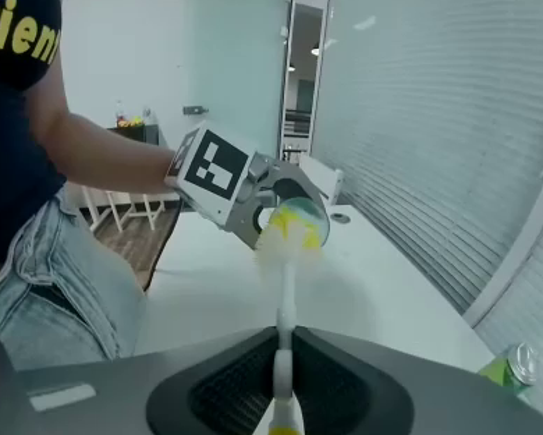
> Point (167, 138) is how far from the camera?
~191.3 cm
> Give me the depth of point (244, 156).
~20.6 cm
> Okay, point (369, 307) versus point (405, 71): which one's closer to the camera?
point (369, 307)
